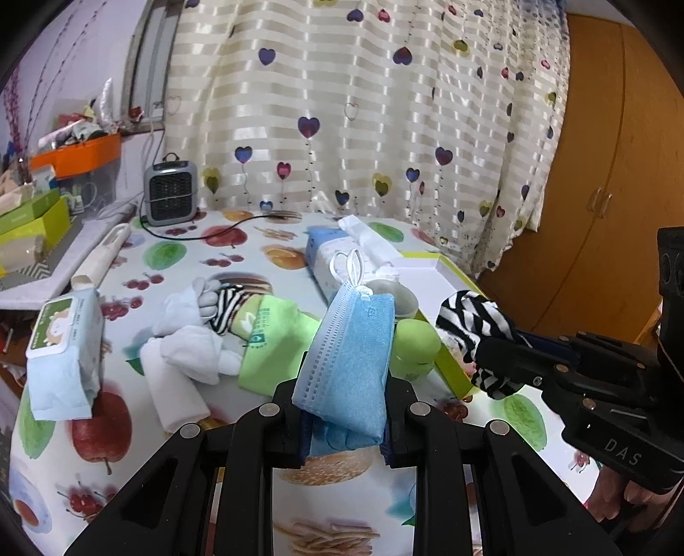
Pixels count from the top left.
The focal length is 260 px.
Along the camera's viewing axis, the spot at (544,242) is 83.3cm out.
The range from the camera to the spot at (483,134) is 71.1cm.
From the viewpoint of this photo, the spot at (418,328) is 26.3cm away.
